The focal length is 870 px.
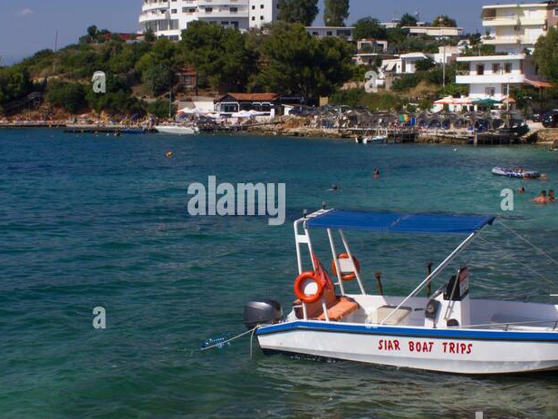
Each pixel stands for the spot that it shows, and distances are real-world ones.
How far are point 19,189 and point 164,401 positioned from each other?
40.7 m

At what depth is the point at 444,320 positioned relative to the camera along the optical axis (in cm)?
1800

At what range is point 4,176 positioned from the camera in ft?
208

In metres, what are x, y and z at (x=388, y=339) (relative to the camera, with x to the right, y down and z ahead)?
(2.25, 2.70, 18.06)

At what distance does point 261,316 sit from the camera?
19.6 metres

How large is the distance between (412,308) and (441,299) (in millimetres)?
1216

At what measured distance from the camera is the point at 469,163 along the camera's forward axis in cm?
6983

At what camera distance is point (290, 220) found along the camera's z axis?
4143cm

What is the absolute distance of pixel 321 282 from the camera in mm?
18755

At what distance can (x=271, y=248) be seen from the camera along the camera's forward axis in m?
33.4

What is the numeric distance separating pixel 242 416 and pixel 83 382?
153 inches

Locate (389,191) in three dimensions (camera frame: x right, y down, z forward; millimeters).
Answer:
(6627, -1038, 52627)

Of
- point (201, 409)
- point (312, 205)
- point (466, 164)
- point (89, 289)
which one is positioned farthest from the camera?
point (466, 164)

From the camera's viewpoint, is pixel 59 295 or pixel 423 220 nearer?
pixel 423 220

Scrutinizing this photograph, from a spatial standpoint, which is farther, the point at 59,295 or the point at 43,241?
the point at 43,241

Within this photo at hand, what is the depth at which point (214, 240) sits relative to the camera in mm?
35420

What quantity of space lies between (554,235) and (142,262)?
17.2 meters

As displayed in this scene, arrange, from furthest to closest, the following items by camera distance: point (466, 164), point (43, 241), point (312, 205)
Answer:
point (466, 164) > point (312, 205) > point (43, 241)

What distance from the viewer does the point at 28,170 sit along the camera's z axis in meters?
67.7

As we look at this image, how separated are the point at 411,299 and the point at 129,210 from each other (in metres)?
27.0

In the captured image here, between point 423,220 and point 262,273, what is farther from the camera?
point 262,273

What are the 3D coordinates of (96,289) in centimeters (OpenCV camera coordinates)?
(-562, 247, 2644)

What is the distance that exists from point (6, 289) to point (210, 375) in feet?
33.8
